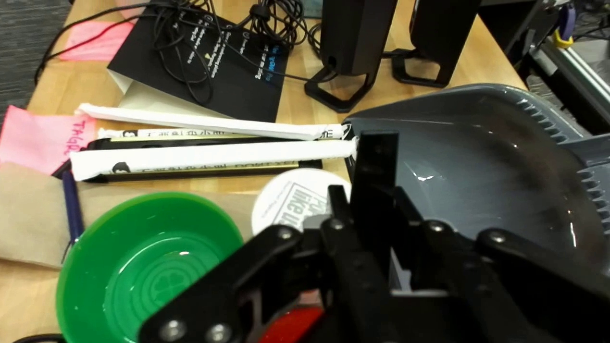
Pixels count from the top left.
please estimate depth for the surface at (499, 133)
Somewhere near 38.5 centimeters.
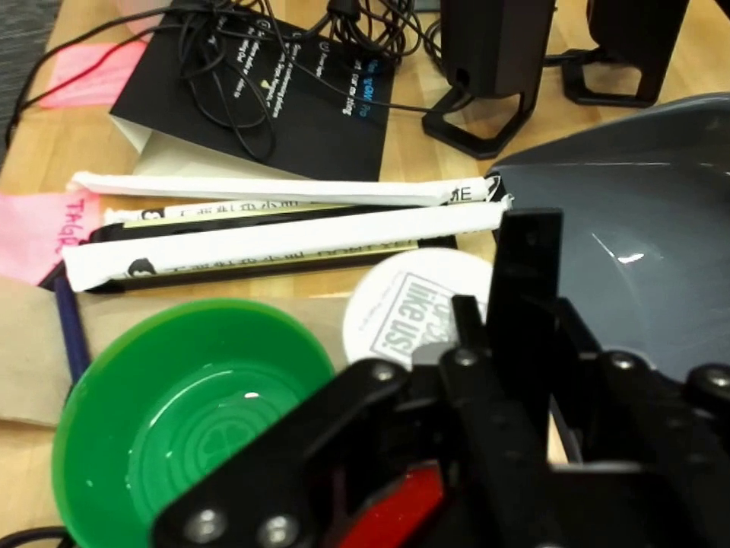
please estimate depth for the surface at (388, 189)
Somewhere near 33.8 centimeters.
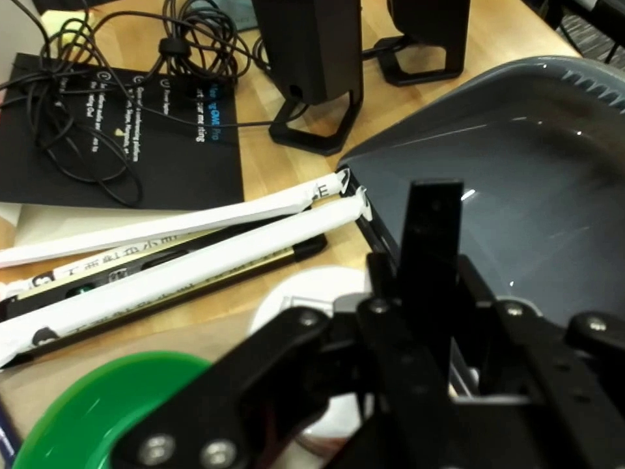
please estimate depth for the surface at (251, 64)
Somewhere near 44.7 centimeters.
